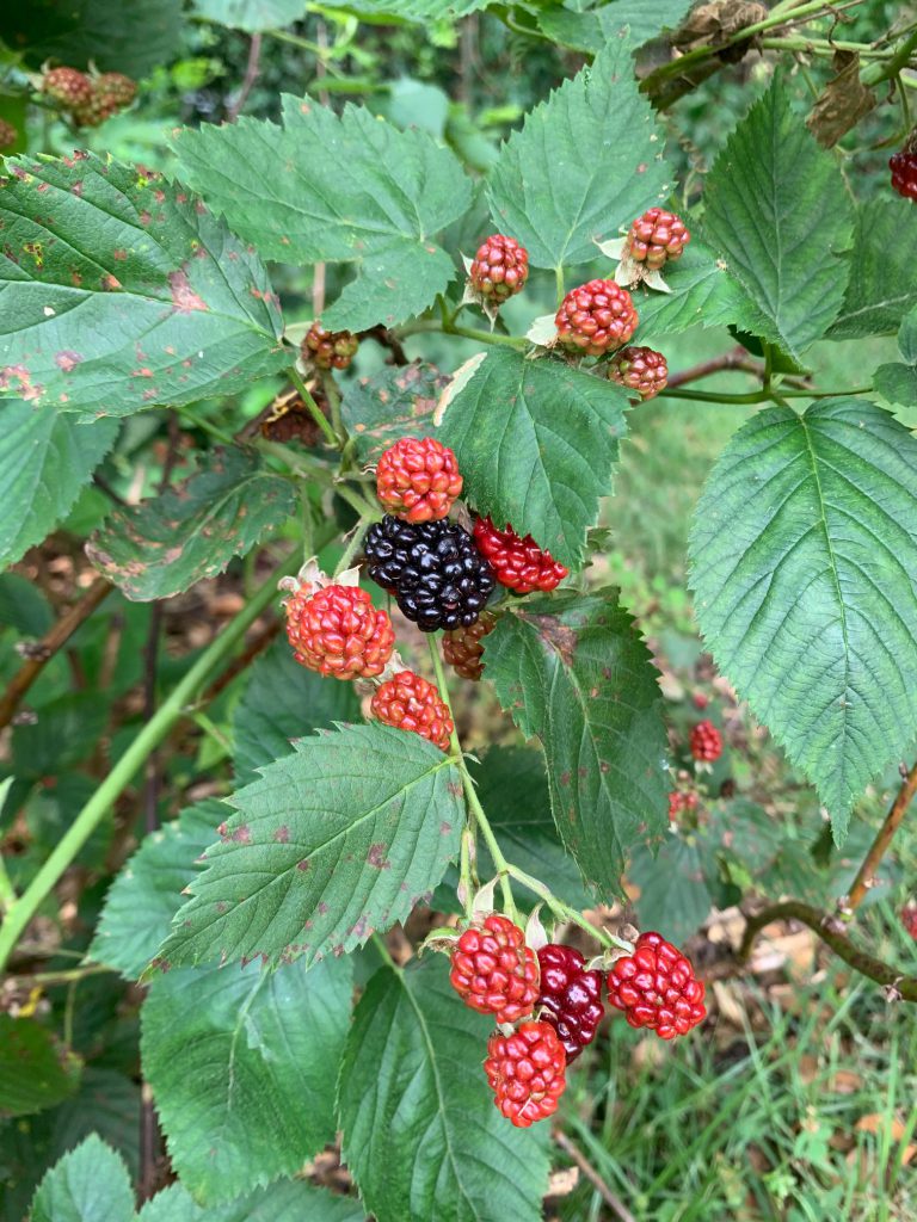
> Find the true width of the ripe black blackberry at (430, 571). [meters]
0.016 m
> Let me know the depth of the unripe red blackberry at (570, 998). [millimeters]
190 mm
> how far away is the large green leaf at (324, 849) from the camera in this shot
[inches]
7.3 in
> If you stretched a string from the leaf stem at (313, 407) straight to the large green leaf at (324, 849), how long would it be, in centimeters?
7.1 cm
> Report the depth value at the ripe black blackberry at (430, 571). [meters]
0.189 m
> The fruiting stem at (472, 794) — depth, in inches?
7.8 in
